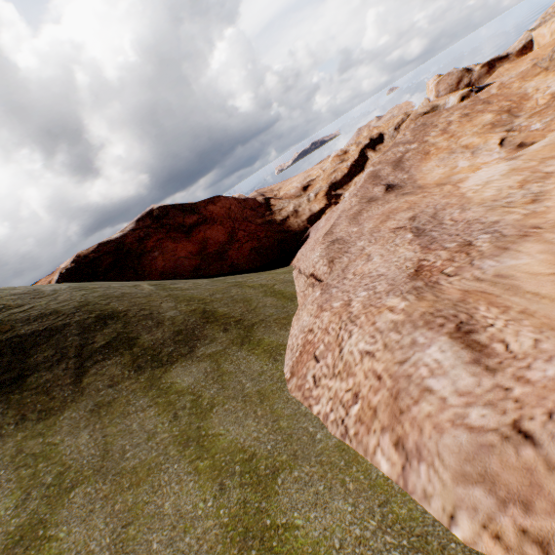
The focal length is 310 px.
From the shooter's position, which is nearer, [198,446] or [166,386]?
[198,446]

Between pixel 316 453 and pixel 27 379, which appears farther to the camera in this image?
pixel 27 379

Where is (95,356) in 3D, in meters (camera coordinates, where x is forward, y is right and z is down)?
(10.71, -6.31, 2.74)

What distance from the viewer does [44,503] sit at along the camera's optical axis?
242 inches

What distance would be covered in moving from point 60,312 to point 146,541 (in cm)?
1094

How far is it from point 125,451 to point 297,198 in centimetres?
3734

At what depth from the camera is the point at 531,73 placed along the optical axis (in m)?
23.9

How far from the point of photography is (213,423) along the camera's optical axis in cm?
731

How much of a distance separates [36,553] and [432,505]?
6.38 m

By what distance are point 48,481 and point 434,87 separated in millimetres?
71653

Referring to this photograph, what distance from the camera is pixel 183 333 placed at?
38.4 feet

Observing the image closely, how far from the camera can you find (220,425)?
7168mm

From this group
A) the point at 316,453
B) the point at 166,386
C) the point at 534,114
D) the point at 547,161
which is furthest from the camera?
the point at 534,114

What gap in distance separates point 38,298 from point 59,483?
1074 cm

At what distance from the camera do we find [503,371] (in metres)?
4.52

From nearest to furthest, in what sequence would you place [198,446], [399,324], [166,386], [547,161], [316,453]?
[316,453]
[399,324]
[198,446]
[166,386]
[547,161]

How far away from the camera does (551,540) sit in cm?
309

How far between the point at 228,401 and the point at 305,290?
20.4 feet

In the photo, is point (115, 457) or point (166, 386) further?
point (166, 386)

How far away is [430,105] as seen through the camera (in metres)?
32.3

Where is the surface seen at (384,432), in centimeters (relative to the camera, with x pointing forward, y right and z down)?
(497, 172, 249)

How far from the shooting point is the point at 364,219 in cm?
1538

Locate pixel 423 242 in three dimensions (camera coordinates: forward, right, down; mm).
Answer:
(9556, 4455, -1060)
